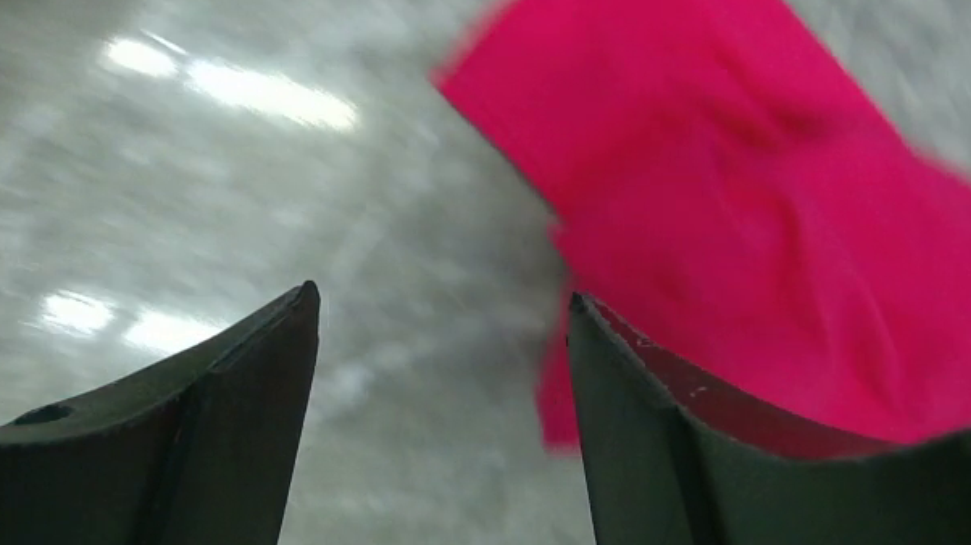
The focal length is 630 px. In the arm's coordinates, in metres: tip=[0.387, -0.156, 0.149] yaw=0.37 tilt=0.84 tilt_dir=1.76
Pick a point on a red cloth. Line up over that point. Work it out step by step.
Red cloth: at (744, 207)
Where the gripper would land: (394, 249)
Offset right in the image: about 0.137 m
Offset up in the image: about 0.022 m
Image right, in the arm's axes = (cos(yaw), sin(yaw)) = (cos(0.37), sin(0.37)) = (0.932, 0.362)
Image up, in the arm's axes = (-sin(yaw), cos(yaw)) = (-0.362, 0.932)
Move = offset right * image right + offset up * image up = 0.137 * (0.932, 0.362) + 0.022 * (-0.362, 0.932) = (0.120, 0.070) m
Goal = tip + move = (0.387, -0.156) + (0.120, 0.070) = (0.507, -0.086) m
Distance to move = sqrt(0.120^2 + 0.070^2) = 0.139 m
Lined up before moving (within 0.02 m)? 0.139 >= 0.02, so no
